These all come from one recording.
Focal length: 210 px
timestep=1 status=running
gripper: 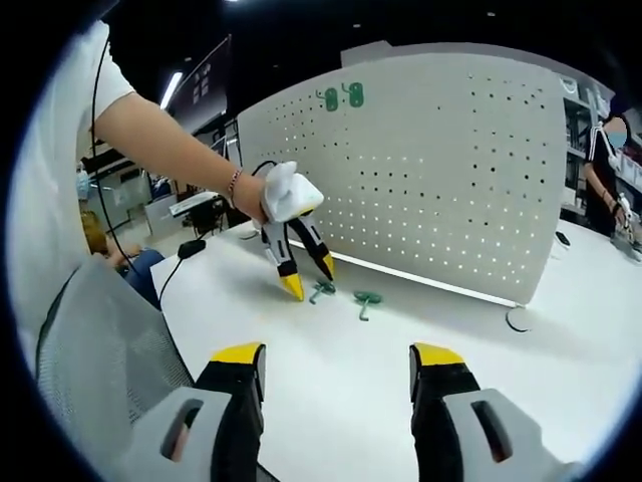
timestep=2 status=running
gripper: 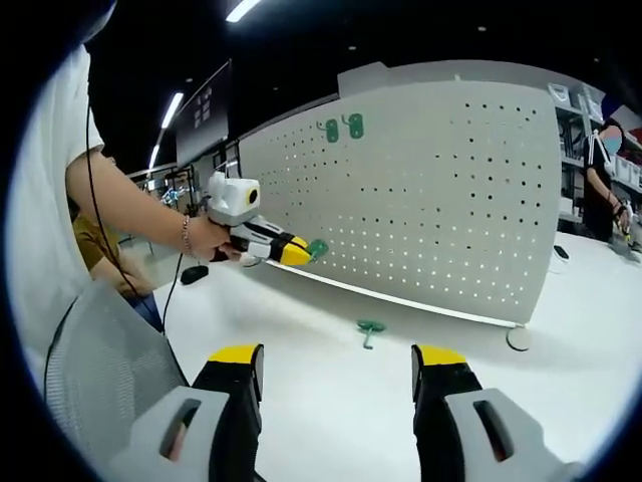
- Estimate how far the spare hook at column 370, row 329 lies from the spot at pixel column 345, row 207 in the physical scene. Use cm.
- 21.5cm
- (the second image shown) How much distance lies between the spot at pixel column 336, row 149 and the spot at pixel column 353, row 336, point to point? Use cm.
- 31.6cm
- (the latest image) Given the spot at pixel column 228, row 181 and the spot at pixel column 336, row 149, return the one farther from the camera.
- the spot at pixel column 336, row 149
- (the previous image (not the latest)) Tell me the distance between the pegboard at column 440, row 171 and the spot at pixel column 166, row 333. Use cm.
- 52.5cm
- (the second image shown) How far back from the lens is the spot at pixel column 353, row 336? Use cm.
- 31.0cm
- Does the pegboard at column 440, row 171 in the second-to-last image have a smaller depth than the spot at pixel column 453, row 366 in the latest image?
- no
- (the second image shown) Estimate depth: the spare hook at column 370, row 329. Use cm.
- 31.0cm
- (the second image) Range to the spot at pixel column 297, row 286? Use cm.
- 47.3cm
